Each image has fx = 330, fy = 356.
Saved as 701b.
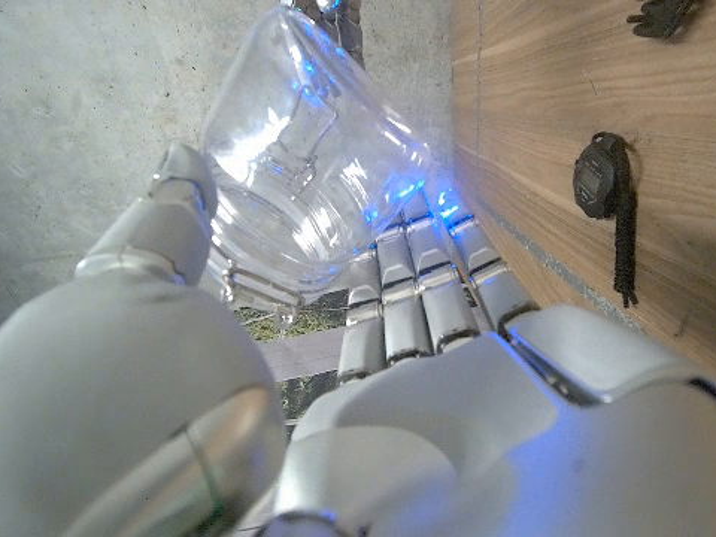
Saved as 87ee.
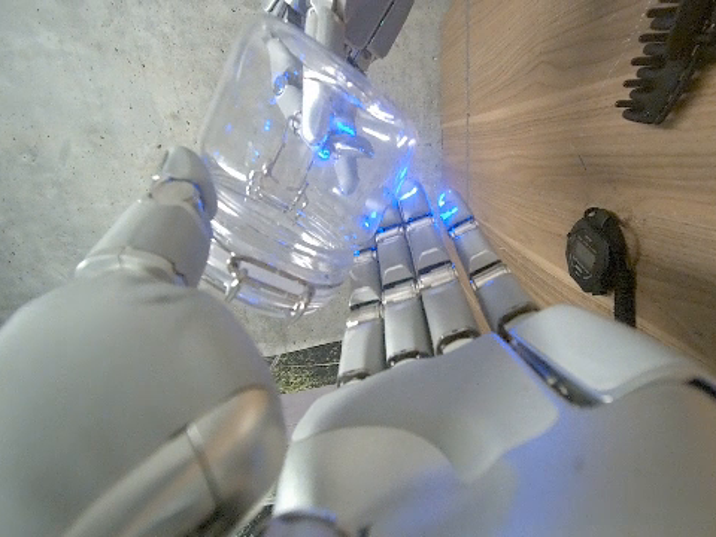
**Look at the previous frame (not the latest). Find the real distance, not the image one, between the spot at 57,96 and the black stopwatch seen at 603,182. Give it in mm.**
Approximately 1165 mm

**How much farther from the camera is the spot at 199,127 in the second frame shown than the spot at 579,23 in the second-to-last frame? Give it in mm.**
555 mm

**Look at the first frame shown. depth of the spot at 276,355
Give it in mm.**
Approximately 815 mm

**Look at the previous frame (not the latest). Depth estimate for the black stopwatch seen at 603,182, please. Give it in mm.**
Approximately 288 mm

